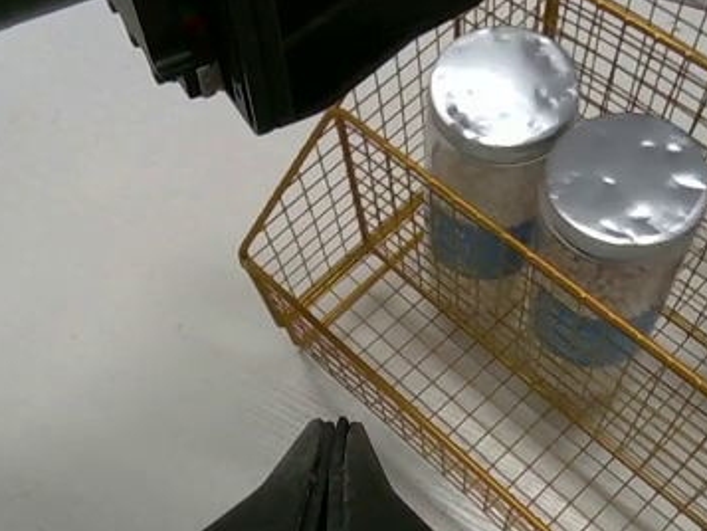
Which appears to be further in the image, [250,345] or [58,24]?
[58,24]

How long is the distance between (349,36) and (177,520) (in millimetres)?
308

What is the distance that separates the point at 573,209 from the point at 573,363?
4.63 inches

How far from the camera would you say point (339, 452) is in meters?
0.126

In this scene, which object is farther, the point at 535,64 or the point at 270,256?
the point at 270,256

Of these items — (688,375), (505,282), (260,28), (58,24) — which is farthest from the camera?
(58,24)

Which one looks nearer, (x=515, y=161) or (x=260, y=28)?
(x=260, y=28)

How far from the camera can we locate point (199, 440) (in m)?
0.448

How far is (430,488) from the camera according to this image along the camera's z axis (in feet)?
1.354

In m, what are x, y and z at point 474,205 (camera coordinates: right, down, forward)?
(0.050, -0.024, 0.321)

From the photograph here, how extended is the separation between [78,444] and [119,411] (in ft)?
0.103

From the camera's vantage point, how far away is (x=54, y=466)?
45.4cm

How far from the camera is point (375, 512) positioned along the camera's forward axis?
96 millimetres

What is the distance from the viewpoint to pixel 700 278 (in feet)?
1.453

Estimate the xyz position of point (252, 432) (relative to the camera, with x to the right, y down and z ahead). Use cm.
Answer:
(-5.9, 9.8, 44.5)

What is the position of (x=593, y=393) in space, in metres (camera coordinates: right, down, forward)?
(0.122, 0.065, 0.388)

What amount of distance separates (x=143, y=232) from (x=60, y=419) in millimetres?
134

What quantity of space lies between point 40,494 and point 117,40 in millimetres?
347

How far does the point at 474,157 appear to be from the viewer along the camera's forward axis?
304mm

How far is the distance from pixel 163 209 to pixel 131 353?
0.345 ft

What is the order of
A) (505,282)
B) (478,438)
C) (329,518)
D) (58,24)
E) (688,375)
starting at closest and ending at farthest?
(329,518) → (688,375) → (505,282) → (478,438) → (58,24)

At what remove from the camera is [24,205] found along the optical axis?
55.3cm

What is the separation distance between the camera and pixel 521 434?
0.417m
